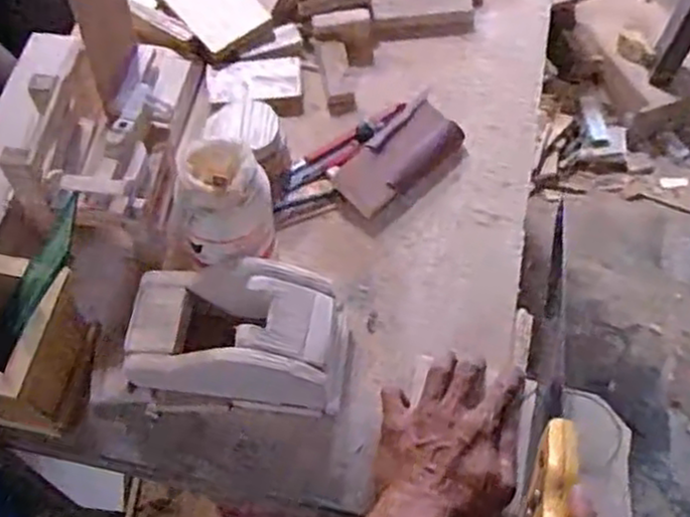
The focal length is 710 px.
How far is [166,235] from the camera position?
66.1 centimetres

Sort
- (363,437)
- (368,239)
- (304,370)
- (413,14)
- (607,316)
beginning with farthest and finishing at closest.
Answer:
(607,316) → (413,14) → (368,239) → (363,437) → (304,370)

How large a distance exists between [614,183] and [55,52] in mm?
1483

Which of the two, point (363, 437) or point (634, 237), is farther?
point (634, 237)

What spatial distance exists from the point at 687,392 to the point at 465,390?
4.021ft

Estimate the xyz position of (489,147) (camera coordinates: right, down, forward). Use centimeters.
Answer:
(14.0, -10.8, 73.1)

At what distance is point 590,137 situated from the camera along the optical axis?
1.85 metres

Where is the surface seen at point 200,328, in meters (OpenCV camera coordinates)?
(-0.120, 0.058, 0.579)

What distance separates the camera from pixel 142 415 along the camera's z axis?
583 millimetres

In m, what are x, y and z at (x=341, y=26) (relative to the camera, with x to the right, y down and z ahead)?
(-0.006, -0.243, 0.781)

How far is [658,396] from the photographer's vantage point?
5.216 feet

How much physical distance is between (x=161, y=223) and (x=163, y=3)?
0.29 m

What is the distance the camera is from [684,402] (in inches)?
62.13

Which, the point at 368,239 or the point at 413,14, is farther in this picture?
the point at 413,14

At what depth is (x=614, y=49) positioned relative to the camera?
185.5 centimetres

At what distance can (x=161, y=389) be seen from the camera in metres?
0.57

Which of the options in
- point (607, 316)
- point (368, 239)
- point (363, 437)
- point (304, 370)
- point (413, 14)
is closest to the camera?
point (304, 370)

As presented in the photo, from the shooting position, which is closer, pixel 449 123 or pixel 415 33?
pixel 449 123

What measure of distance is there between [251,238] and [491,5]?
43.1 cm

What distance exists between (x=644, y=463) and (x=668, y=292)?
0.43 meters

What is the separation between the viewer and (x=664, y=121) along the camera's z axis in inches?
74.78

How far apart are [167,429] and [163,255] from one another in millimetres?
169

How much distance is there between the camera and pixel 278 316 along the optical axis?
1.791 feet
